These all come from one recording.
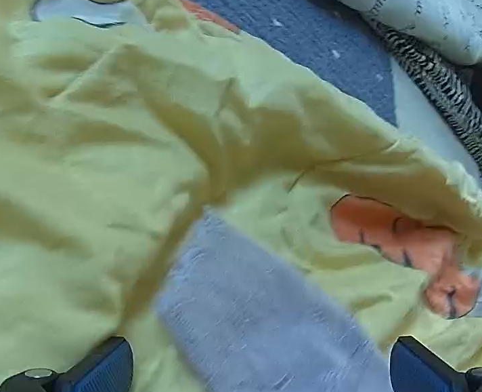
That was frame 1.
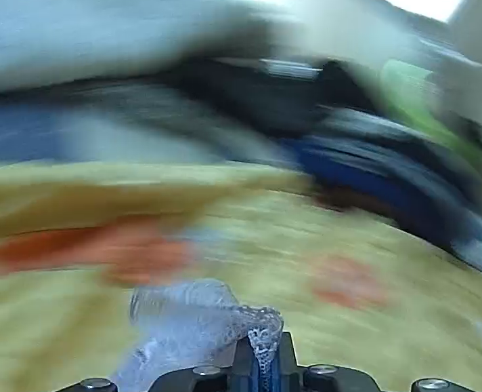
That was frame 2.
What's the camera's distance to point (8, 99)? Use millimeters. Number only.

553

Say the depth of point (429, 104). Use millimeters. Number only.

2052

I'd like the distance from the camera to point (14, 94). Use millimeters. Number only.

568

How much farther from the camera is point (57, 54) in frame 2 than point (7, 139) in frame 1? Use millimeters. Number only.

462

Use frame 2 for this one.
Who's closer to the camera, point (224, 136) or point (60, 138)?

point (60, 138)

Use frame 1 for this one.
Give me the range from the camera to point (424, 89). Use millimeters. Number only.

579

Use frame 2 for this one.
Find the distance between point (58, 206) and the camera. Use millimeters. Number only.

353

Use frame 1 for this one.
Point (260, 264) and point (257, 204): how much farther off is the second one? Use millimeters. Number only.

33

